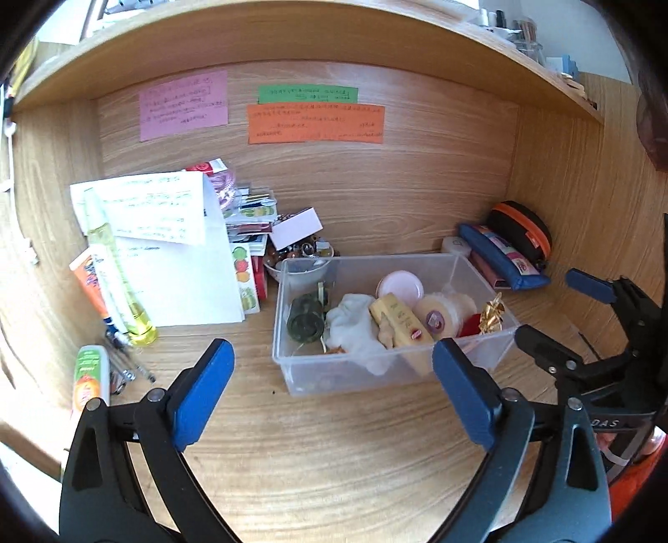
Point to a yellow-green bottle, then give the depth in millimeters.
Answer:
(121, 287), 227 millimeters

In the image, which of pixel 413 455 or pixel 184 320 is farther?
pixel 184 320

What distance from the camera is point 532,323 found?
12.66 inches

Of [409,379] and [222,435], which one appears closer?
[222,435]

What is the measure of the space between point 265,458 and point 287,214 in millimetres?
317

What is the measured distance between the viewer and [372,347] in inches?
9.88

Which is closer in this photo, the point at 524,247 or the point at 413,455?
the point at 413,455

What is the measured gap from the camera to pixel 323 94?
29.8cm

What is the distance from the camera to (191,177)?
18.1cm

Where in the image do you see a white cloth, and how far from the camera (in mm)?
(354, 331), 264 mm

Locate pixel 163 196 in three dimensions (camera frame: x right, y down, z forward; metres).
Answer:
(-0.153, -0.068, 0.187)

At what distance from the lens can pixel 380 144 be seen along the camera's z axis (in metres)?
0.363

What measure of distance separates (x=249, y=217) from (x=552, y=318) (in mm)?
506

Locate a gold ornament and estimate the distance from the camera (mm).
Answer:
(492, 313), 234 mm

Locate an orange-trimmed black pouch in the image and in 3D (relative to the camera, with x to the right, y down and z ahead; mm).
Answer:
(521, 230), at (338, -75, 370)

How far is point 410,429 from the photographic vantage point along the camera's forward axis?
20.9 cm

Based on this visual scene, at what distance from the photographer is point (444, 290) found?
0.373m

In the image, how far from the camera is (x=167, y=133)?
0.855ft

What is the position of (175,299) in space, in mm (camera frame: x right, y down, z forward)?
(-203, 34, 283)

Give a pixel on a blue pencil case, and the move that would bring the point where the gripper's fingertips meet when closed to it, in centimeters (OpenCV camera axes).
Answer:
(501,258), offset (28.9, -5.9, 24.6)

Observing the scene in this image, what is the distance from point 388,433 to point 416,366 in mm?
71

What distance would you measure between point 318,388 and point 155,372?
0.202 meters

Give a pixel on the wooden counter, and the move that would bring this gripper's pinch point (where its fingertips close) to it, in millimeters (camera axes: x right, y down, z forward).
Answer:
[334,458], offset (1, 131, 55)
